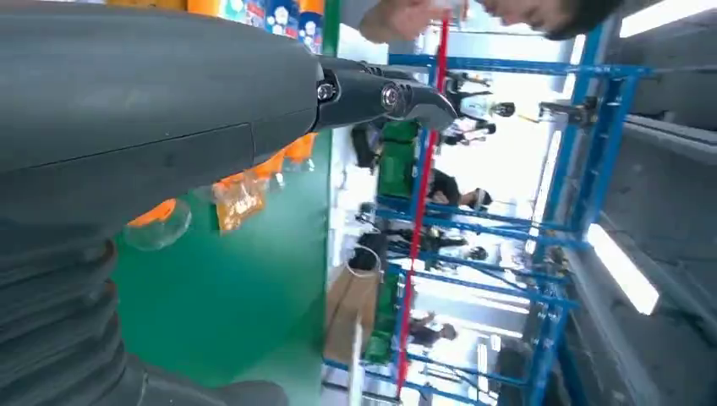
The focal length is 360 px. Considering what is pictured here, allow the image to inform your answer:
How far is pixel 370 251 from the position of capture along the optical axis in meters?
1.111
